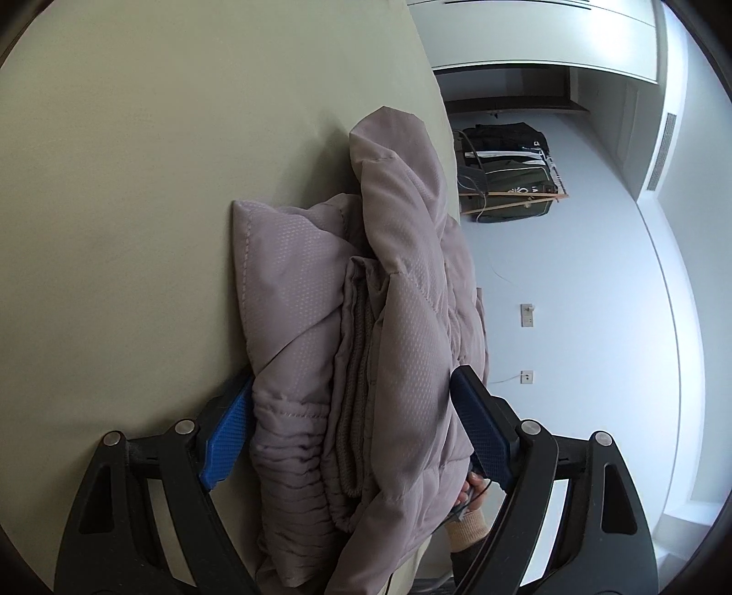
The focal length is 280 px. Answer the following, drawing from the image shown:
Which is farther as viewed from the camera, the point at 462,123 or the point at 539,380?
the point at 462,123

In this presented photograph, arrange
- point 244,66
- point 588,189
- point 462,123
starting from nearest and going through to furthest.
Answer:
point 244,66 < point 588,189 < point 462,123

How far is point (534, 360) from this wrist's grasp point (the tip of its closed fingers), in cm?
205.6

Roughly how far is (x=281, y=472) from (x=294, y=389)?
3.6 cm

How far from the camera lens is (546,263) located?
194.7 cm

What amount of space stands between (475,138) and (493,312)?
1.626 m

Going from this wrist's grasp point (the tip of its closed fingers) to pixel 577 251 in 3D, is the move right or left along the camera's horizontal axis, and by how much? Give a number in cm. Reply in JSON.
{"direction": "right", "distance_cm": 184.7}

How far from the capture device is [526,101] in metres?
2.660

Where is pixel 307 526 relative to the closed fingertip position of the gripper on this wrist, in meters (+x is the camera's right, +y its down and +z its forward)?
(-0.023, 0.065, -0.040)

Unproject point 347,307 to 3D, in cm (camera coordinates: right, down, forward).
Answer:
(-0.5, 0.4, 10.8)

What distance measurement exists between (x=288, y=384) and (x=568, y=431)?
2180mm

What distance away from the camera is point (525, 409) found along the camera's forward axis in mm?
1600

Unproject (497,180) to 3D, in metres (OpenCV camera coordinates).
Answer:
(1.165, -0.983, 2.057)

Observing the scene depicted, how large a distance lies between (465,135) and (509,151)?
43.5cm

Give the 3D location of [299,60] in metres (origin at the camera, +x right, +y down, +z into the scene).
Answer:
(-0.034, -0.129, 0.112)

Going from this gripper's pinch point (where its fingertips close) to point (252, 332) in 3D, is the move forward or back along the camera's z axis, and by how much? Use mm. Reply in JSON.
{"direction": "back", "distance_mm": 38}

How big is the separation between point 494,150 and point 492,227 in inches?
28.80

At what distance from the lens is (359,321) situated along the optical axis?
109 millimetres

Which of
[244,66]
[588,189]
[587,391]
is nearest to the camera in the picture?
[244,66]

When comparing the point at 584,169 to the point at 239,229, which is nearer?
the point at 239,229

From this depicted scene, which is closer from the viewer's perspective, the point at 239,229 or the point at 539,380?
the point at 239,229

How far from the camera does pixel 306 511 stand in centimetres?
9.2

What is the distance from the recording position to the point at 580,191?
2.038m

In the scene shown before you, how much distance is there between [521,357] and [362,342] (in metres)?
2.054

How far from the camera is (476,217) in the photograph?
233.9 cm

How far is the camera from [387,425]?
0.292ft

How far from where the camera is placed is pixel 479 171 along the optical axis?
2.064m
